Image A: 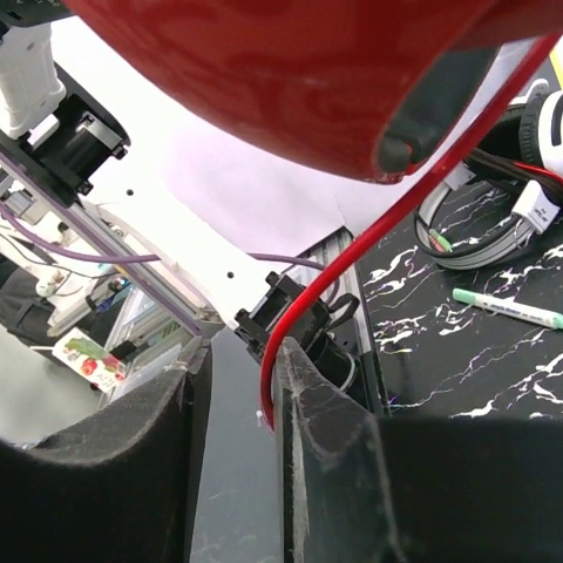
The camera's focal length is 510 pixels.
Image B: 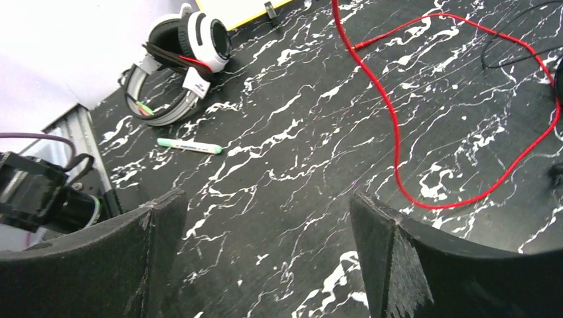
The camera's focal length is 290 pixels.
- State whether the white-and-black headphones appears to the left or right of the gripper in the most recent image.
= left
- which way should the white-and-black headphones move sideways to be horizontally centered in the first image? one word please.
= left
